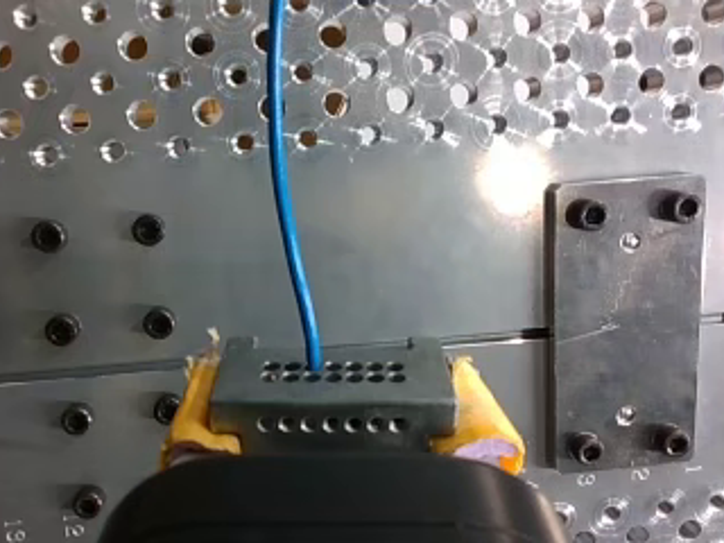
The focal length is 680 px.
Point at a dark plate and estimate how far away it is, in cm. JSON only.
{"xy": [625, 324], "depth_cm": 22.8}
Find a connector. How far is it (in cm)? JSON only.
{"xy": [331, 392], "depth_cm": 11.1}
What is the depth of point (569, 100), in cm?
21.7
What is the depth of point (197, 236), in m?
0.217
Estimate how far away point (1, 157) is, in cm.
20.9
